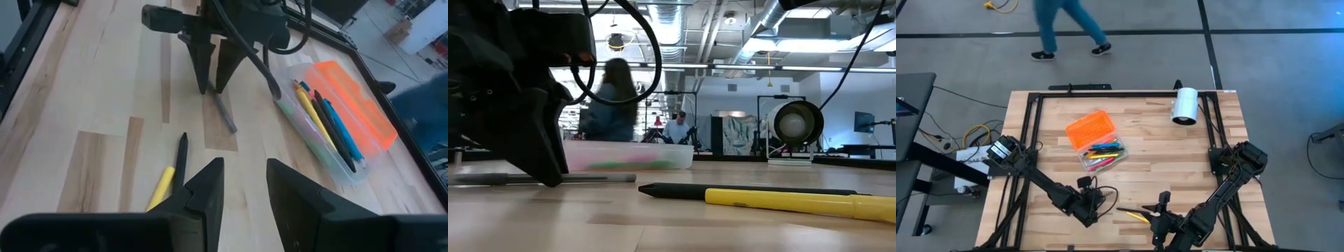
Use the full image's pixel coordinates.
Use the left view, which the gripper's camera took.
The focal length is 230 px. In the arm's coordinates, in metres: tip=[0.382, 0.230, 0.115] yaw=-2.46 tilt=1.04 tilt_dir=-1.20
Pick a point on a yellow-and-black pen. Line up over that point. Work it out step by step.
Yellow-and-black pen: at (166, 182)
Where the gripper would land: (169, 222)
Gap right in the picture ≈ -0.009 m
Gap up in the picture ≈ 0.035 m
Picture right, in the arm's axes = (cos(yaw), sin(yaw)) = (cos(-2.46), sin(-2.46)) = (-0.777, -0.630)
Picture up, in the arm's axes = (-sin(yaw), cos(yaw)) = (0.630, -0.777)
Move = gap right × picture right + gap up × picture up = -0.009 × (-0.777, -0.630) + 0.035 × (0.630, -0.777) = (0.029, -0.022) m
Goal = tip + move = (0.382, 0.230) + (0.029, -0.022) = (0.411, 0.208) m
Length of the move = √(0.029² + (-0.022)²) = 0.036 m
Lined up to begin with (within 0.02 m)? 0.036 ≥ 0.02, so no
